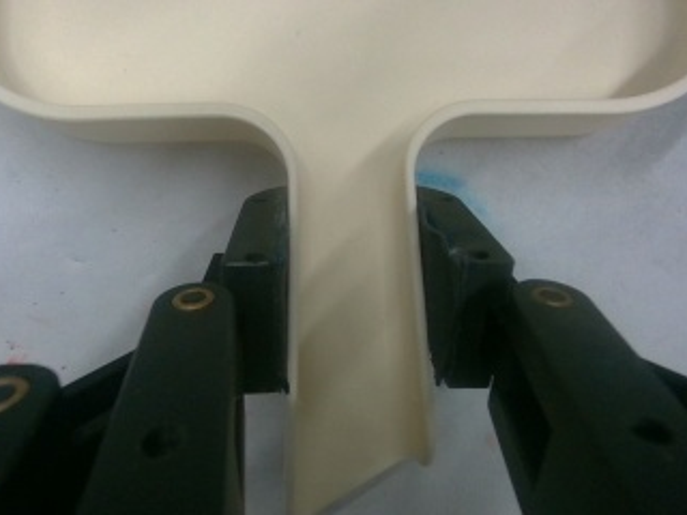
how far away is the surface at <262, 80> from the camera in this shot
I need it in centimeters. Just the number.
10
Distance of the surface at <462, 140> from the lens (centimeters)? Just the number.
12
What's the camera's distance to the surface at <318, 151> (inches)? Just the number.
4
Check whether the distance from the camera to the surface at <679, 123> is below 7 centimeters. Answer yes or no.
No.
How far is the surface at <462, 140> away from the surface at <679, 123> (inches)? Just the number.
2
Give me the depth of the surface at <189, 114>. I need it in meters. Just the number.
0.08
